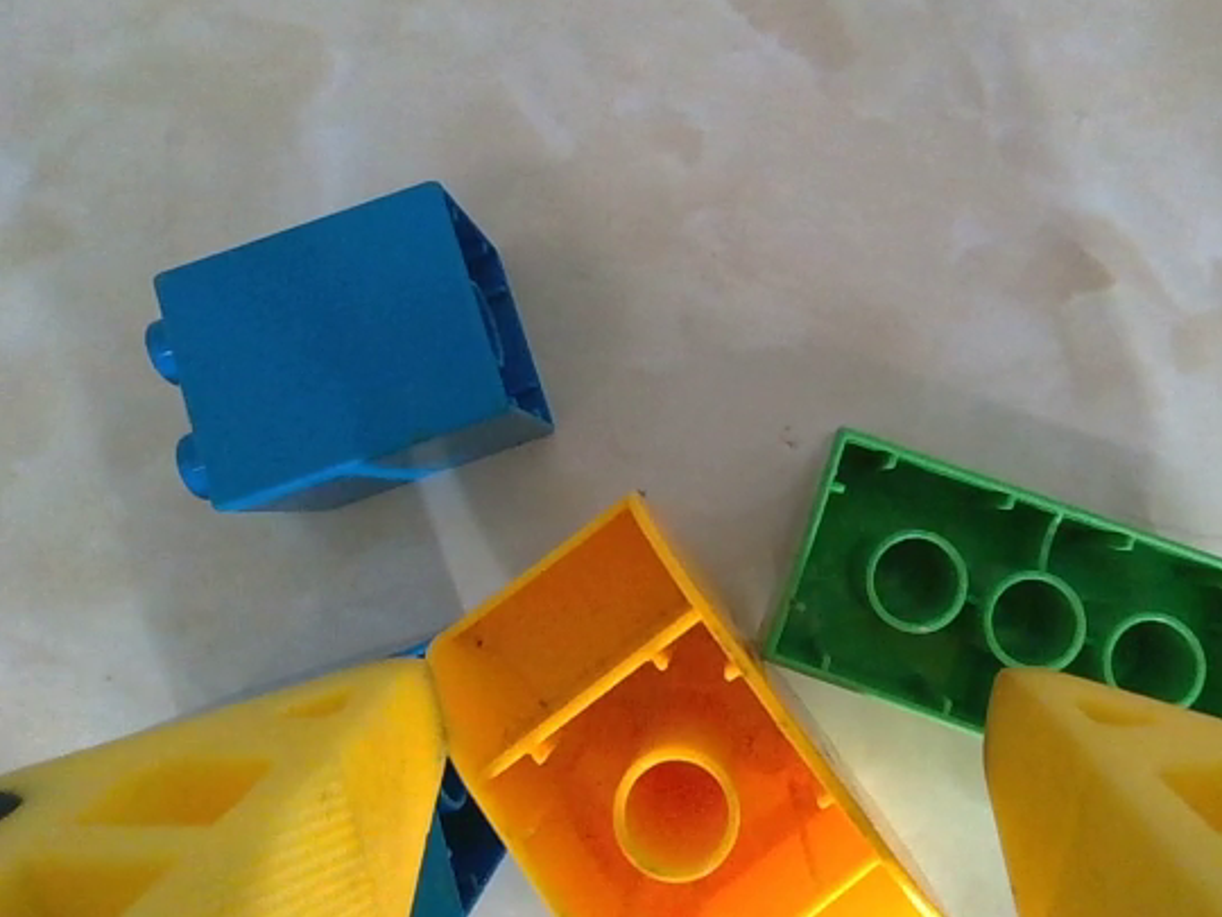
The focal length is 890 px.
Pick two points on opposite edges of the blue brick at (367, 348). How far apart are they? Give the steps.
Real size ≈ 4.7 cm
Edges: (189, 408), (511, 301)
Apparent size = √((511 - 189)² + (408 - 301)²) = 339 px
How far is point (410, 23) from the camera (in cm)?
15.0
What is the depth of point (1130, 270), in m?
0.142
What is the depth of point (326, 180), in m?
0.146
